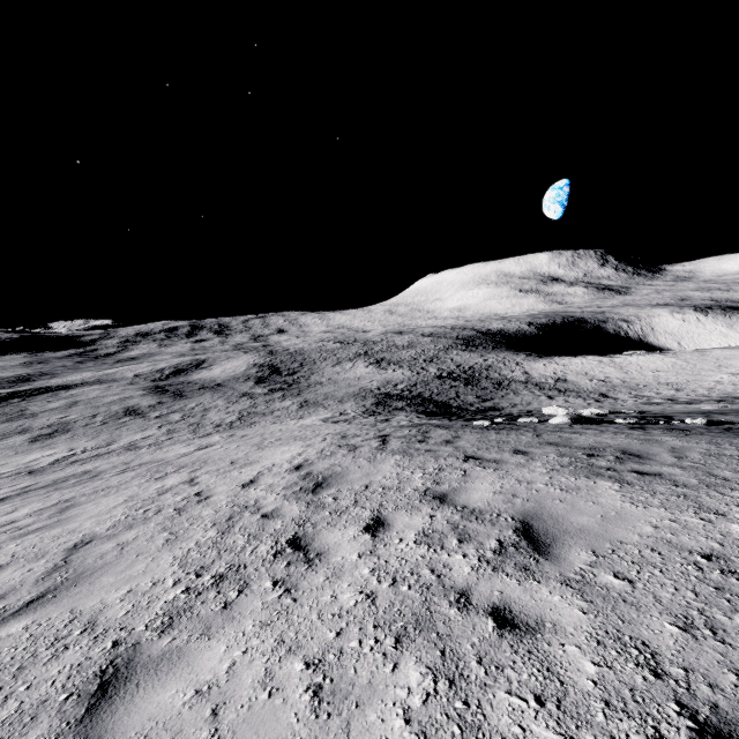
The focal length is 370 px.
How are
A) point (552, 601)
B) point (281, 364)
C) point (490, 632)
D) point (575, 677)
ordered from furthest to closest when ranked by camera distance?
point (281, 364) > point (552, 601) > point (490, 632) > point (575, 677)

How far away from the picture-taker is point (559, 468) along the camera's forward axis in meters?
6.22

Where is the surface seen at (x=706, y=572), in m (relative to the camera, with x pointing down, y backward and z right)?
(1.67, -3.05, 2.78)

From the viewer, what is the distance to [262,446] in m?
14.0

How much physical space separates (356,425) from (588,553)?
51.6 feet

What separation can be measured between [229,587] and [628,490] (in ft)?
16.7

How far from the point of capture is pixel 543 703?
2119 millimetres

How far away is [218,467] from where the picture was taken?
11055 millimetres

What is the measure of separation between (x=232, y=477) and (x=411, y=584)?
6.70 metres

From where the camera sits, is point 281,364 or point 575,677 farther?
point 281,364

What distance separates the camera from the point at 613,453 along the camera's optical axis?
7.00 metres

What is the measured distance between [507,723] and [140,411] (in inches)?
1721

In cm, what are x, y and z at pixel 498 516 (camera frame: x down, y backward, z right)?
(182, -458, 160)

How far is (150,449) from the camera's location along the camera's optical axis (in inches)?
817

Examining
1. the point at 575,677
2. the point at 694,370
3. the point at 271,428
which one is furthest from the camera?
the point at 694,370

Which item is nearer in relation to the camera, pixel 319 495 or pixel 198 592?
pixel 198 592

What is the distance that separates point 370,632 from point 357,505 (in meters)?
2.86

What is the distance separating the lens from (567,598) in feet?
9.64

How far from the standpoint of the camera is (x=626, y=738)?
1.87 m

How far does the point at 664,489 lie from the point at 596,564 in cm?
230

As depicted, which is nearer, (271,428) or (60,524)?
(60,524)

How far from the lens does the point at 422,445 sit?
31.4ft

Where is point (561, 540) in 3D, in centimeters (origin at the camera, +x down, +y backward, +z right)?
(177, -382, 199)
